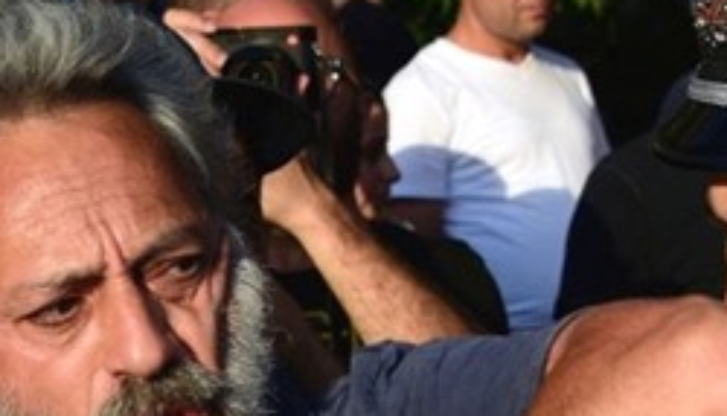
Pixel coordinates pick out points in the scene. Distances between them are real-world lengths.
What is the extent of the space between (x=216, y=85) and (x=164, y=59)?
56 centimetres

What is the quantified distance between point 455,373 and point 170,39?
1.91ft

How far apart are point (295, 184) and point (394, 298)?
23 centimetres

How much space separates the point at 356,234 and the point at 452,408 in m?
1.83

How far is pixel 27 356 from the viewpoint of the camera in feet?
9.76

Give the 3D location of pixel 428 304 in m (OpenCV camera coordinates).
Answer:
(0.10, 0.15, 4.68)

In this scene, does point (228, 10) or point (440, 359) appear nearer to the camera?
point (440, 359)

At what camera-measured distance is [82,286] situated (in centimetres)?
296

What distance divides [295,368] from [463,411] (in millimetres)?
1074

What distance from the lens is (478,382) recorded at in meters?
2.78

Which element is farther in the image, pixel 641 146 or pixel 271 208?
pixel 641 146

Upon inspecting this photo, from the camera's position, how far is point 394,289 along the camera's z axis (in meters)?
4.63

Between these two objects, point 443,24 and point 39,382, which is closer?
point 39,382

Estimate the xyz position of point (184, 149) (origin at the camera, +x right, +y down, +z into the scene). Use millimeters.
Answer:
(-185, -60, 3098)

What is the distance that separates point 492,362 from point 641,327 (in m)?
0.42

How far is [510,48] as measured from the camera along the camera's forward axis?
318 inches

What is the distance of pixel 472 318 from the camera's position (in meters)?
5.09

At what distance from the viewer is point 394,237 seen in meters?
5.28

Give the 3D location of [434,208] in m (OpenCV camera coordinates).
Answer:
(0.17, 0.00, 7.29)

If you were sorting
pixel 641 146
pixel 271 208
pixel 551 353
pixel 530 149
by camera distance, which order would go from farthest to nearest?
pixel 530 149 > pixel 641 146 > pixel 271 208 > pixel 551 353

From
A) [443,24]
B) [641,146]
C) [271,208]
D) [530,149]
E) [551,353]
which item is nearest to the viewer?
[551,353]

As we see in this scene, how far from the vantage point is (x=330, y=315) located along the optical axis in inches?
194

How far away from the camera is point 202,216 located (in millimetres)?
3061
